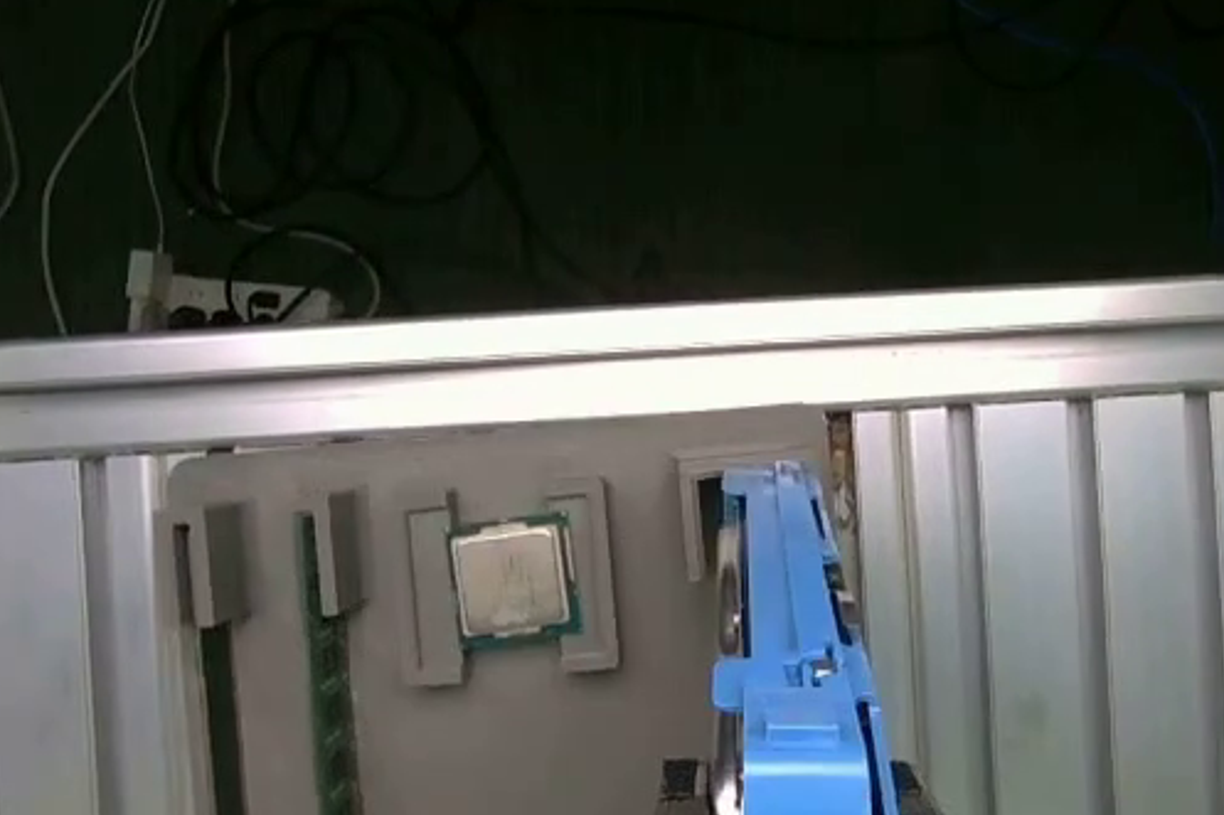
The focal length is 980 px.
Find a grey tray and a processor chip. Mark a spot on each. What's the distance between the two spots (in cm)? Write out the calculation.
Grey tray: at (451, 798), depth ≈ 30.3 cm
Processor chip: at (511, 582), depth ≈ 29.8 cm
Offset across the image ≈ 7.2 cm
Depth offset = 30.3 - 29.8 = 0.5 cm
Total distance = √(offset across the image² + depth offset²) = √(7.2² + 0.5²) = 7.2 cm
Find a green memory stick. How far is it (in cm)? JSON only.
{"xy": [333, 725], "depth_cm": 29.5}
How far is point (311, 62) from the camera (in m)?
1.135
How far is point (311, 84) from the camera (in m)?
1.135
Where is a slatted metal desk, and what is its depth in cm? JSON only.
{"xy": [1139, 626], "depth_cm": 32.2}
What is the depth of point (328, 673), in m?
0.292
